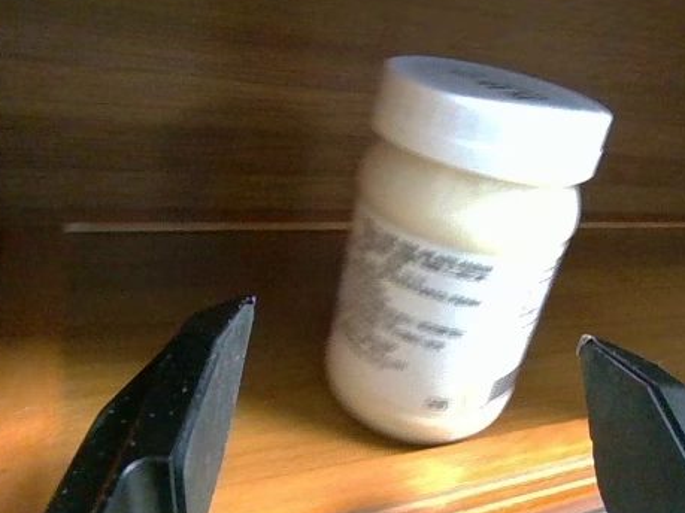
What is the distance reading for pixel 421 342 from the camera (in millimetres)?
141

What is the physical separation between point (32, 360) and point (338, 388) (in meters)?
0.086

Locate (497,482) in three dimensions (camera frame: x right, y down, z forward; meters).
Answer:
(0.041, 0.060, 0.150)

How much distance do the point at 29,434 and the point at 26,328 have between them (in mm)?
46

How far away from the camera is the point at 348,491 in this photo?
141 millimetres

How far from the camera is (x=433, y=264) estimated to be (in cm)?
13.3

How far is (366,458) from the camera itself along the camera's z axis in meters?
0.151

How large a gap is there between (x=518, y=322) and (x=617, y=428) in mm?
52

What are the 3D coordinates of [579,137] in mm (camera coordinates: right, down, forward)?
(53, -27, 129)

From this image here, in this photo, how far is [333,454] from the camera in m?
0.151

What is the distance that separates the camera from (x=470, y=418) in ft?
0.500

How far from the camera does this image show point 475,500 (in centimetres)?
14.5

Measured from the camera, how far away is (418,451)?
0.511 ft

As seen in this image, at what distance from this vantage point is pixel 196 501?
7.8 centimetres

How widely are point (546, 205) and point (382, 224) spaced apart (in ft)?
0.124

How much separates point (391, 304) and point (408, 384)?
0.022 metres

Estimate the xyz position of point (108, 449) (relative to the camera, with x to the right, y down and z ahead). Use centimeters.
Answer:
(-2.8, 2.3, 7.1)
